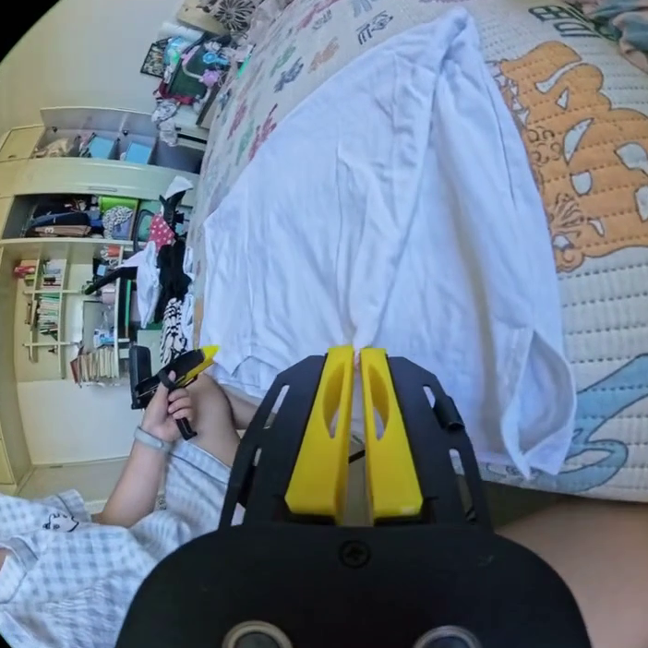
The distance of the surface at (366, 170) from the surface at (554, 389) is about 19.8 centimetres.
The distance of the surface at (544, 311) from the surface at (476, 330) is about 3.7 centimetres.
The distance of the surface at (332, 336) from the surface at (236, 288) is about 23.8 centimetres.
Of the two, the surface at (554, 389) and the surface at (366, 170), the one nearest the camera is the surface at (554, 389).
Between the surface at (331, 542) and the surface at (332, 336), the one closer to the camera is the surface at (331, 542).
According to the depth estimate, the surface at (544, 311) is 9.1 centimetres from the camera.
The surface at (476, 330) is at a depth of 12.1 centimetres.
